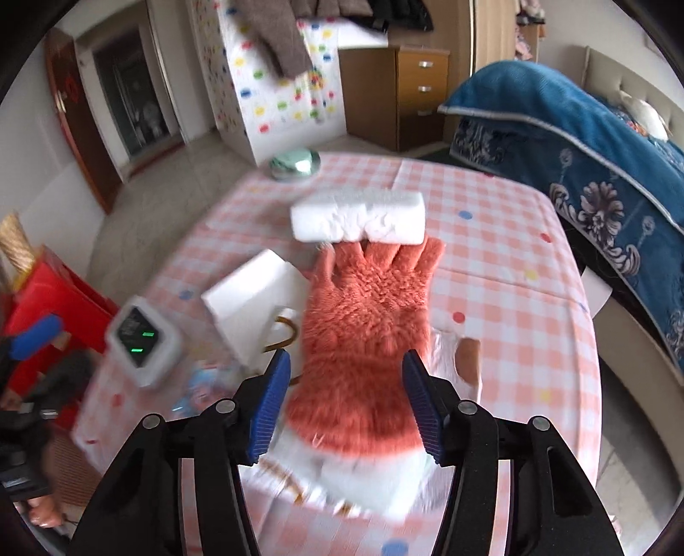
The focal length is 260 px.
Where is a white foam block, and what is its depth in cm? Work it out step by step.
Location: (357, 218)
Opposite edges: (289, 214), (425, 217)
Span in pixels = sqrt((425 - 289)^2 + (217 - 214)^2) = 136 px
Real span: about 10.1 cm
Distance = focal length * real span / span in pixels = 260 * 10.1 / 136 = 19.3 cm
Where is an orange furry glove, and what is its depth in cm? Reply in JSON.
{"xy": [368, 334], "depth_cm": 15.4}
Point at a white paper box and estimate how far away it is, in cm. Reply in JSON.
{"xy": [252, 304], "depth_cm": 19.1}
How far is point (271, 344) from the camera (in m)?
0.16
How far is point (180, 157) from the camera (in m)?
1.81
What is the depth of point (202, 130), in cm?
214.1
